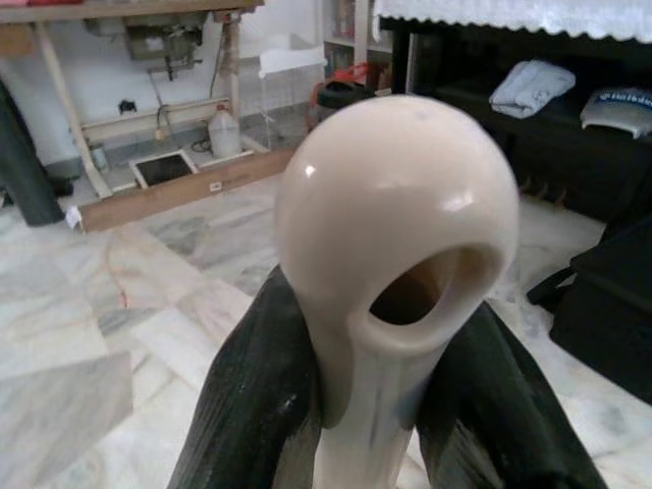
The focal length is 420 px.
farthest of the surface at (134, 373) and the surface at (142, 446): The surface at (134, 373)
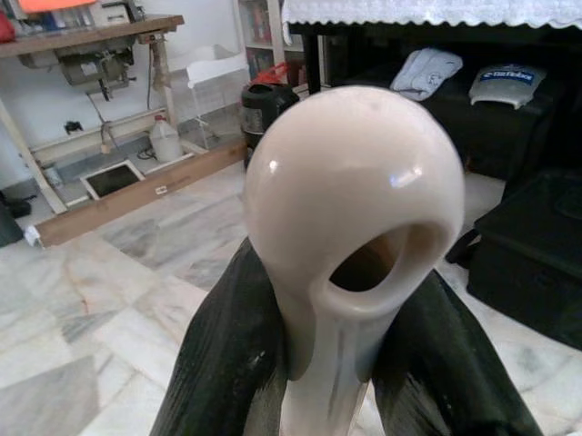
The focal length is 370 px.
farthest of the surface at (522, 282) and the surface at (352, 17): The surface at (352, 17)
